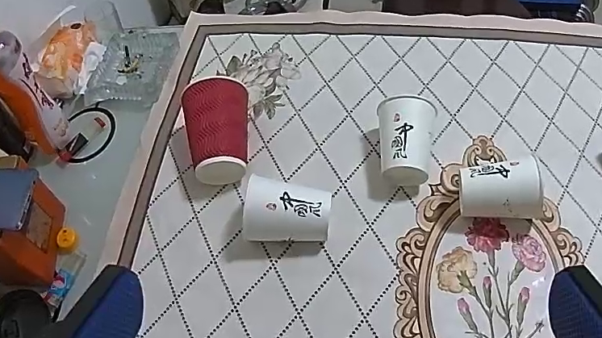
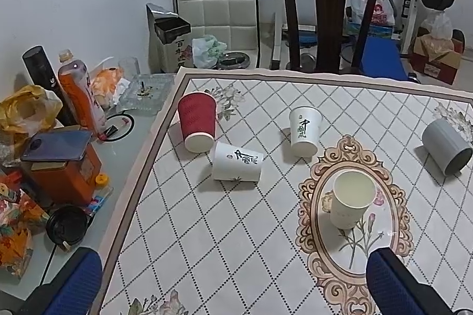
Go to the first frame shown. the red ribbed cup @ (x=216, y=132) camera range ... 54.1cm
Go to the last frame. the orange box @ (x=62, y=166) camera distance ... 50.3cm
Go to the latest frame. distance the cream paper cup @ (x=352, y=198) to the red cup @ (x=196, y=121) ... 33.2cm
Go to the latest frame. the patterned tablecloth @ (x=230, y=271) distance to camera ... 48.1cm
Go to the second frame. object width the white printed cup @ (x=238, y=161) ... 6.1cm
